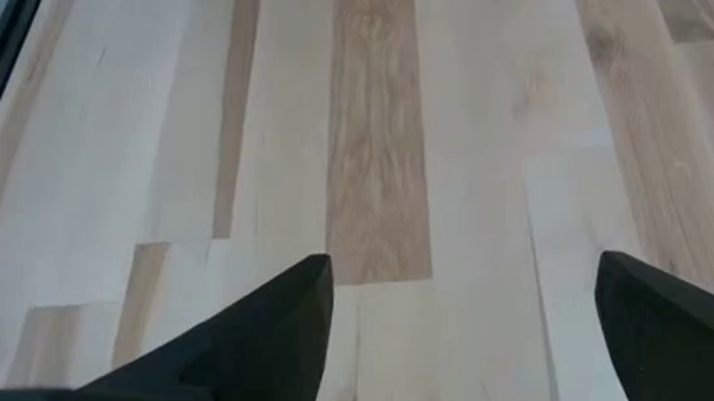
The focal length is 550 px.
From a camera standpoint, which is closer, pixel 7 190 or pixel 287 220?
pixel 287 220

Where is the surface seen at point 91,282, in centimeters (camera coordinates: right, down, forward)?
(-11.5, 3.6, 25.2)

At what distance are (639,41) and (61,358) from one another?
0.302 meters

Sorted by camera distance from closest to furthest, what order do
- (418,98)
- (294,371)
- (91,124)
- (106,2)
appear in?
(294,371) → (418,98) → (91,124) → (106,2)

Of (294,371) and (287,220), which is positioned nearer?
(294,371)

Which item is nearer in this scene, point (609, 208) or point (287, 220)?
point (609, 208)

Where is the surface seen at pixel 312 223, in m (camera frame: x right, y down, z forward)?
(-0.019, 0.010, 0.246)

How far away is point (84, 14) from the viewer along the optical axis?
0.339 m

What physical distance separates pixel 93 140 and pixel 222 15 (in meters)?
0.098

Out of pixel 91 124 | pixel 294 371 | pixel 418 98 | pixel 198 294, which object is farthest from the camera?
pixel 91 124

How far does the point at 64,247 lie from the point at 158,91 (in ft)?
0.300

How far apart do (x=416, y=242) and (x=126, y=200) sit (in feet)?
0.458

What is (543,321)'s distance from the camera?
20.7cm

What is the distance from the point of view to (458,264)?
22.5 centimetres

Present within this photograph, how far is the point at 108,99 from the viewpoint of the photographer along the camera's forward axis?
0.302m

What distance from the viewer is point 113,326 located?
0.788 ft

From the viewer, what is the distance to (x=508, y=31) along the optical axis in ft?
0.915

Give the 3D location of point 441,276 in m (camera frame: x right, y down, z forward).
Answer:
(0.036, 0.031, 0.224)

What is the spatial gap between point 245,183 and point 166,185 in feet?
0.127

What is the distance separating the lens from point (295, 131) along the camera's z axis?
0.272 meters

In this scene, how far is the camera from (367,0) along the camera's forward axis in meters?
0.306

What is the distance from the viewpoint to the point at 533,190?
0.234 meters

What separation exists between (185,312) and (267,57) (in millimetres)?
140
